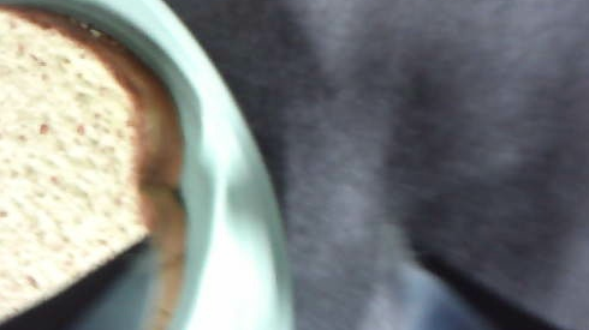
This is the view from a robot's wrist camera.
Was the camera aimed too far right to have the bread at (34, 139) centred?
A: no B: yes
B: yes
To move the bread at (34, 139) toward the frame edge it is already nearest, should the wrist yaw left or right?
A: left B: right
B: right
